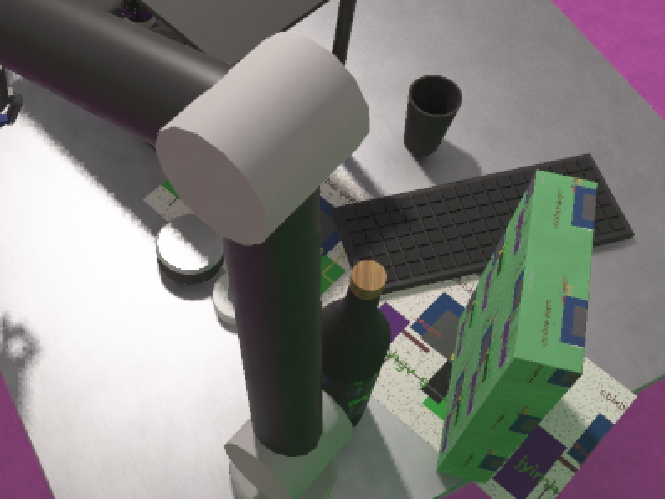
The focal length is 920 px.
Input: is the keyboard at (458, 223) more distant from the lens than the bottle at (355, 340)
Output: Yes.
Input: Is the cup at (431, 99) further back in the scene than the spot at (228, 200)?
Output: Yes.
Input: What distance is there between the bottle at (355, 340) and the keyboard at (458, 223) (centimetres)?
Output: The bottle at (355, 340) and the keyboard at (458, 223) are 37.0 cm apart.
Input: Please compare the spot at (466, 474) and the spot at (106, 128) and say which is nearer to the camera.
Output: Checking the spot at (466, 474) against the spot at (106, 128), the one with less depth is the spot at (466, 474).
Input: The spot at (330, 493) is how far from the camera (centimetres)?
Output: By my estimate, the spot at (330, 493) is 97.2 cm from the camera.
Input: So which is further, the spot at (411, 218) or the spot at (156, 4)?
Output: Ranking the spot at (411, 218) and the spot at (156, 4) by depth, the farther comes out as the spot at (411, 218).
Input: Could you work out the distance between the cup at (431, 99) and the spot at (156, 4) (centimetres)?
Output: The estimated distance from the spot at (156, 4) to the cup at (431, 99) is 41.0 cm.
